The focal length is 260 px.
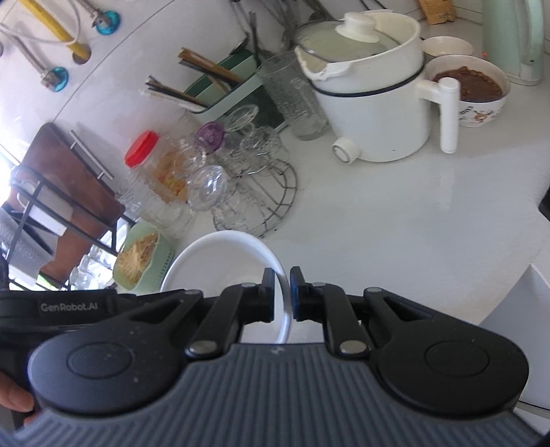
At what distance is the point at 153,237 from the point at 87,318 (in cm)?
33.4

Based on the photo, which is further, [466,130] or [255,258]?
[466,130]

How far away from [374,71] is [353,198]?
0.593 feet

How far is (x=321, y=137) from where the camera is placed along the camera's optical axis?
451 mm

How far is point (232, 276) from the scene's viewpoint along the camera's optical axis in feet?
0.605

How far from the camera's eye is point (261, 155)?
0.377 m

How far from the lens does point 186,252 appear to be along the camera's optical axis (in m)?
0.178

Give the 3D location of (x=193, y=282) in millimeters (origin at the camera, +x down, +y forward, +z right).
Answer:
(53, 184, -66)

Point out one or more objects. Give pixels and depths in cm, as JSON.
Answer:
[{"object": "red-lidded jar", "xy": [151, 165], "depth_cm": 44.8}, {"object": "white electric pot", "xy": [371, 103], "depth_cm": 26.6}]

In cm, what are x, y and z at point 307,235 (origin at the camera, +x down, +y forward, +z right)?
(3.2, 35.8, 4.0)

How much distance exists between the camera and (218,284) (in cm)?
18.8

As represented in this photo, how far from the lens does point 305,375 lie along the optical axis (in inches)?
1.85

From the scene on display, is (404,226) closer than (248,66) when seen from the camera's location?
Yes

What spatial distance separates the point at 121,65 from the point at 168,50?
104mm

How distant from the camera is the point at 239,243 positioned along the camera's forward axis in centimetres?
16.7

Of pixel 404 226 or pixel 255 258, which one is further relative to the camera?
pixel 404 226

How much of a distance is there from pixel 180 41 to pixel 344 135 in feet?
1.248

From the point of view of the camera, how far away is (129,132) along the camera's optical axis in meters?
0.468
